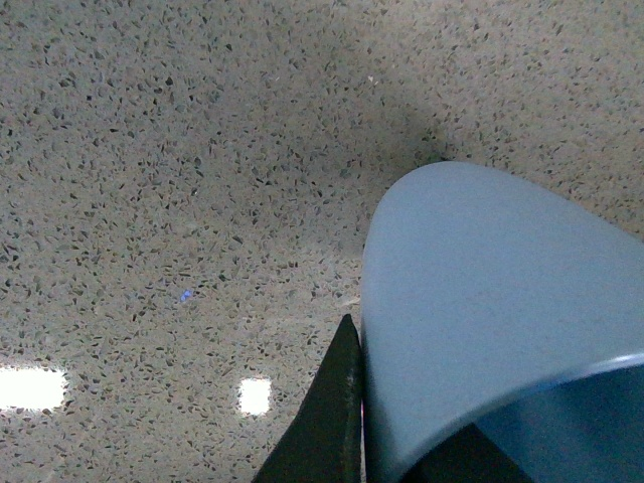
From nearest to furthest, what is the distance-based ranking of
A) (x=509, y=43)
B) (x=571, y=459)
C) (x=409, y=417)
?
(x=409, y=417), (x=571, y=459), (x=509, y=43)

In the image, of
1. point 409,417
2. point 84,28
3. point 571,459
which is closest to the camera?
point 409,417

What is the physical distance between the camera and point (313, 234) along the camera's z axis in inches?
6.53

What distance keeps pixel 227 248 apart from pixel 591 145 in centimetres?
17.0

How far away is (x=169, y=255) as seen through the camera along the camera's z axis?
156mm

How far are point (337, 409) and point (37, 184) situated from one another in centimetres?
13.9

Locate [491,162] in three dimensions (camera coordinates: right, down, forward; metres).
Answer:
(0.074, -0.037, 0.175)

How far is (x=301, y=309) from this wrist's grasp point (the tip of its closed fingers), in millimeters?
70

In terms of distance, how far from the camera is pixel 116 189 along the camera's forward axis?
0.149m

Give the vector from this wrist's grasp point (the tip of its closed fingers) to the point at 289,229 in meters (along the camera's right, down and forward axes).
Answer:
(-0.022, -0.028, 0.062)

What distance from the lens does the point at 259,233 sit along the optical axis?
0.161 meters

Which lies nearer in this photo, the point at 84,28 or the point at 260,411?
the point at 84,28

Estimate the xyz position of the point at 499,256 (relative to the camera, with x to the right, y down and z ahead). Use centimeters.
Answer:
(3.2, 0.2, 7.2)

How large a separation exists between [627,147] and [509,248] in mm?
166

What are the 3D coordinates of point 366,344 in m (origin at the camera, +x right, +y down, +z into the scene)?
(0.009, 0.020, 0.084)

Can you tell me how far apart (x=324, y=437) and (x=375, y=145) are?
128mm

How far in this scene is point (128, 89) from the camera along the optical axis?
0.478 ft

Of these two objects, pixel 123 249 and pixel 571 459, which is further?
pixel 123 249

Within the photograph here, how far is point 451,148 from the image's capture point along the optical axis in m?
0.172

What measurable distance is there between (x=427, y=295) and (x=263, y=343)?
109 mm

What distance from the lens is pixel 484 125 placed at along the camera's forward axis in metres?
0.173

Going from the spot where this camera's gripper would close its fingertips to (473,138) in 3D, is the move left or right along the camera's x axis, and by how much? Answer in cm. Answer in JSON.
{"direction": "right", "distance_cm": 5.7}

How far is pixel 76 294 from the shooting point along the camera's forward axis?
5.95 inches

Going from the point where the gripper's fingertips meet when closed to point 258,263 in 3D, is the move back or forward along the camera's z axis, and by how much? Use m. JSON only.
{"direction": "forward", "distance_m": 0.061}

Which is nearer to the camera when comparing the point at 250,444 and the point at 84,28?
the point at 84,28

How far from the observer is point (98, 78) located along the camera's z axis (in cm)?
14.3

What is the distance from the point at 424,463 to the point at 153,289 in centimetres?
12.8
